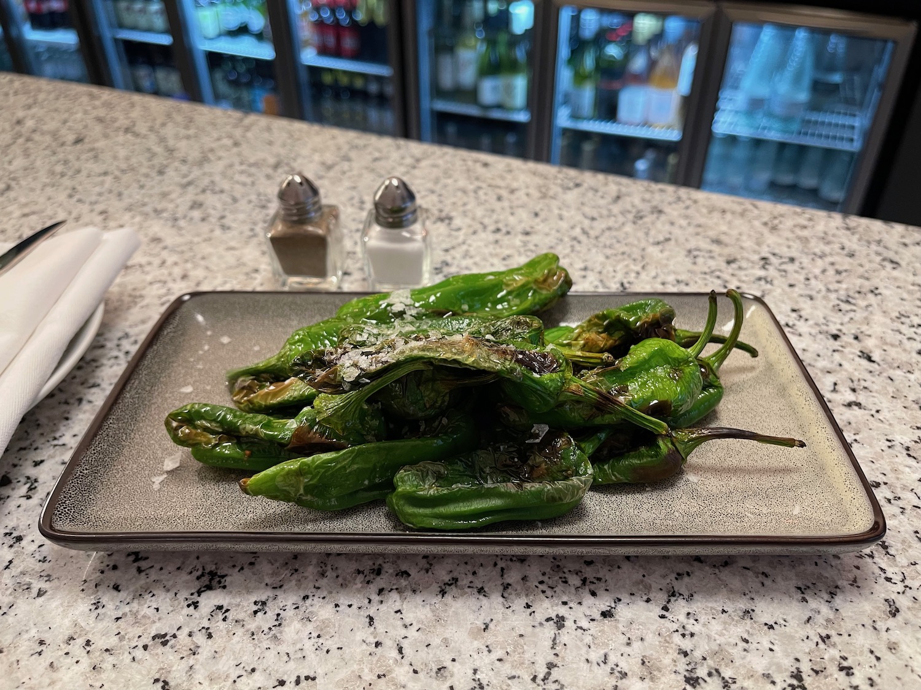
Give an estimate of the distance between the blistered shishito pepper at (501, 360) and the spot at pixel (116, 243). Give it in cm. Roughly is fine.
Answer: 24
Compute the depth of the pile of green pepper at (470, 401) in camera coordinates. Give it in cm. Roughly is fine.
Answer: 34
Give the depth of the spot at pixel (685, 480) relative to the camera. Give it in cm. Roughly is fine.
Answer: 34
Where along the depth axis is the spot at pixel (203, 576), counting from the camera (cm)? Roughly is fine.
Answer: 33
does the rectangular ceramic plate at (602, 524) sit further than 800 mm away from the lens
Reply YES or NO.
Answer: NO
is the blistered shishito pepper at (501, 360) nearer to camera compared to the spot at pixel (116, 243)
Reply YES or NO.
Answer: YES
